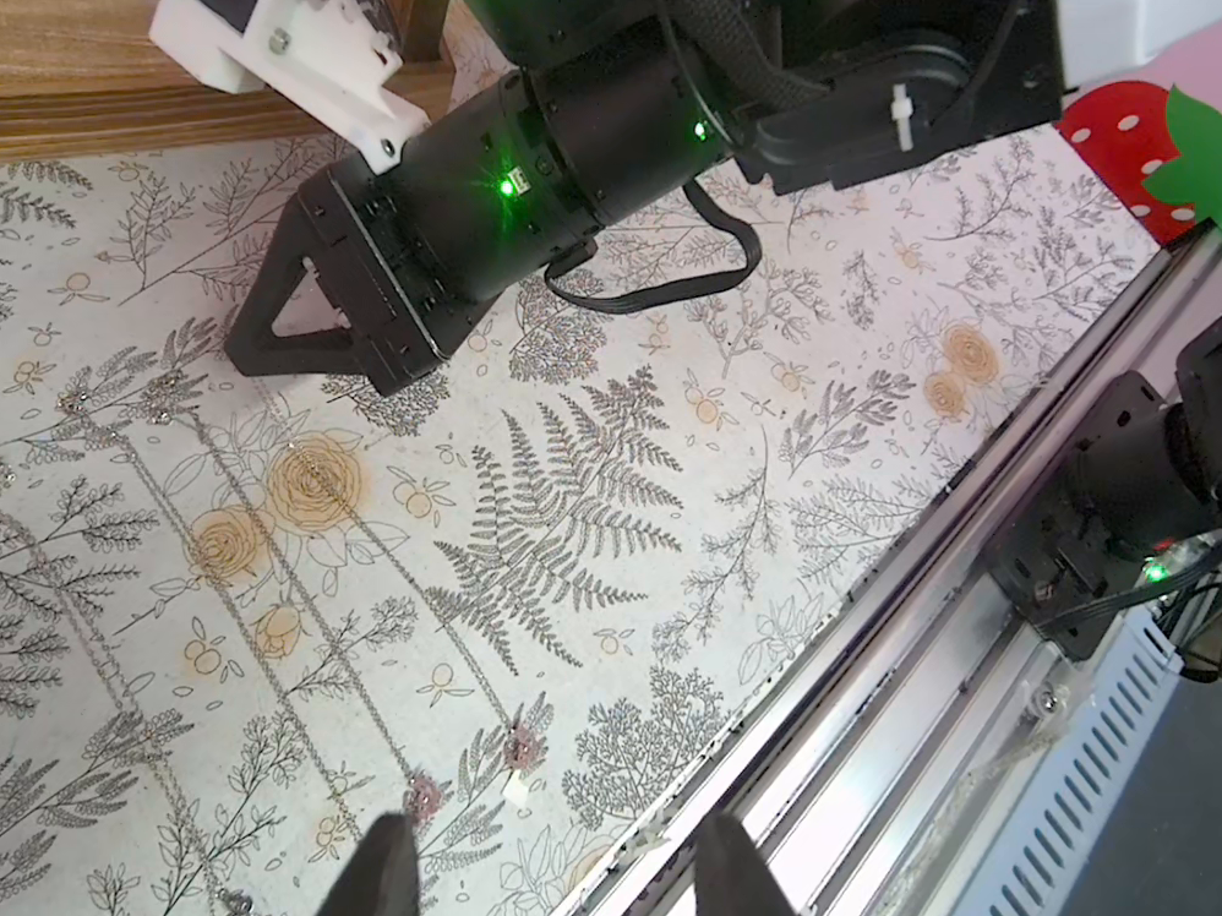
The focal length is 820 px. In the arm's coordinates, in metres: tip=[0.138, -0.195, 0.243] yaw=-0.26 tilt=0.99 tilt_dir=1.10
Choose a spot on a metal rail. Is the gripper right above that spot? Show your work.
Metal rail: at (893, 758)
Spot straight below the gripper: (376, 842)
Offset right in the image ≈ 0.226 m
Offset up in the image ≈ 0.030 m
Image right, in the arm's axes = (cos(yaw), sin(yaw)) = (cos(-0.26), sin(-0.26)) = (0.966, -0.257)
Image up, in the arm's axes = (-sin(yaw), cos(yaw)) = (0.257, 0.966)
Move = offset right × image right + offset up × image up = 0.226 × (0.966, -0.257) + 0.030 × (0.257, 0.966) = (0.226, -0.029) m
Goal = tip + move = (0.138, -0.195) + (0.226, -0.029) = (0.364, -0.224) m
Length of the move = √(0.226² + (-0.029)²) = 0.228 m
Lined up (within 0.02 m)? 0.228 ≥ 0.02, so no
